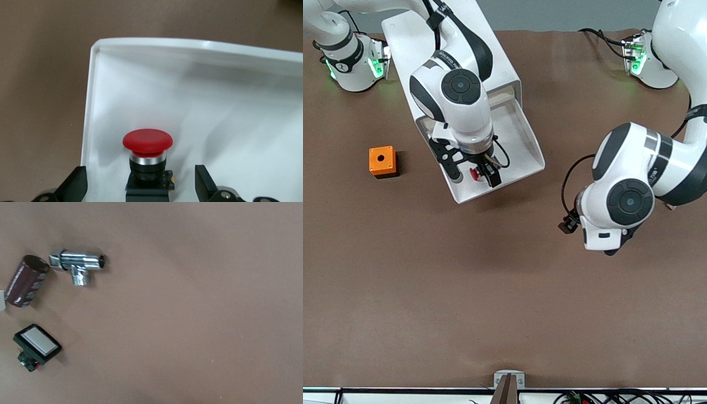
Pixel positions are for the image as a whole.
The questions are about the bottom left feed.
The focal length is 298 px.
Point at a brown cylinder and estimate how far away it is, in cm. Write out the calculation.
Location: (26, 280)
Endpoints: (13, 305), (39, 257)
Size in the image = sqrt((39 - 13)^2 + (305 - 257)^2) = 55 px
Actual size: about 6.7 cm
Depth = focal length * actual size / size in the image = 298 * 6.7 / 55 = 36.3 cm
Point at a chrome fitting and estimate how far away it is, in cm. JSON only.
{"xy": [77, 265], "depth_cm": 32.4}
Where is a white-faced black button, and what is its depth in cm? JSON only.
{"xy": [37, 344], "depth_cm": 37.1}
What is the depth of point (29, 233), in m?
0.343
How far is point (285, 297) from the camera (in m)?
0.307
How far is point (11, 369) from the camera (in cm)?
43.1
